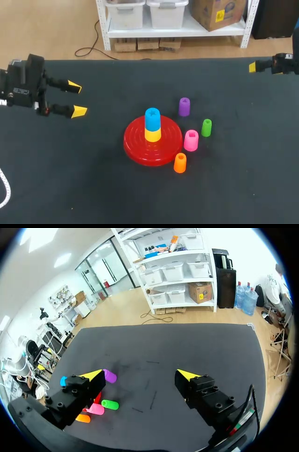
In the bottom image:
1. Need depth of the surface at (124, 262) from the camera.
About 101.7 inches from the camera.
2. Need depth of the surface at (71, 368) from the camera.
About 18.0 inches from the camera.
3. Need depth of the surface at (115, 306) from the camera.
About 108.8 inches from the camera.
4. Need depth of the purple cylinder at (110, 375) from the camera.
About 11.6 inches from the camera.
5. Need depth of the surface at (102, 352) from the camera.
About 17.3 inches from the camera.
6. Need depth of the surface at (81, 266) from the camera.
About 107.5 inches from the camera.
